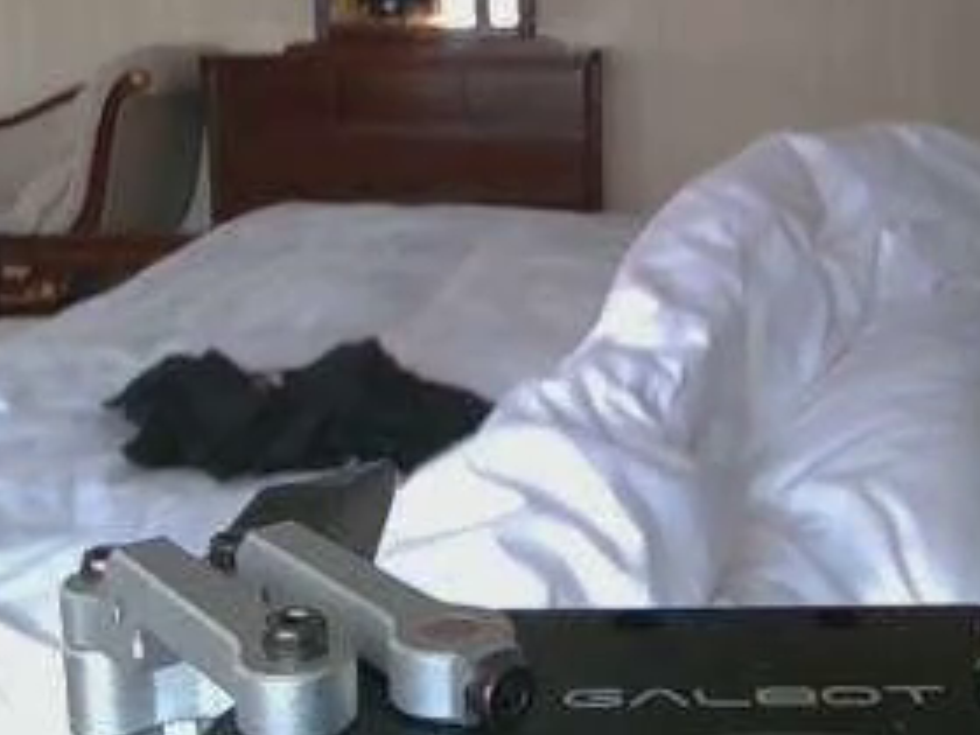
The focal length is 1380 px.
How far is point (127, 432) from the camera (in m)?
1.174
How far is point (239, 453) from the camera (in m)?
1.092
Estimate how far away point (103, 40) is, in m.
4.392
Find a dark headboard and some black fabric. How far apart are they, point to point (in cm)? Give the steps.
Dark headboard: pixel (407, 117), depth ≈ 393.0 cm
Black fabric: pixel (355, 407), depth ≈ 113.3 cm
Difference in the image plane ≈ 55.2 cm
Depth difference = 393.0 − 113.3 = 279.7 cm
Total distance = √(difference in the image plane² + depth difference²) = √(55.2² + 279.7²) = 285.1 cm
